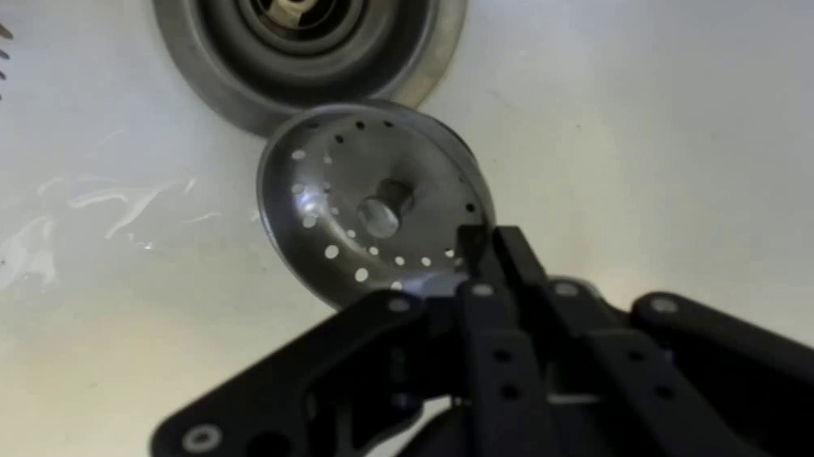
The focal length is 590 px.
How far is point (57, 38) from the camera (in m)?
0.190
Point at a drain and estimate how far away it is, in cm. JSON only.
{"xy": [308, 2], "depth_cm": 21.3}
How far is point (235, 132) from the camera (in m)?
0.218
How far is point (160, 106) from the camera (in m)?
0.208
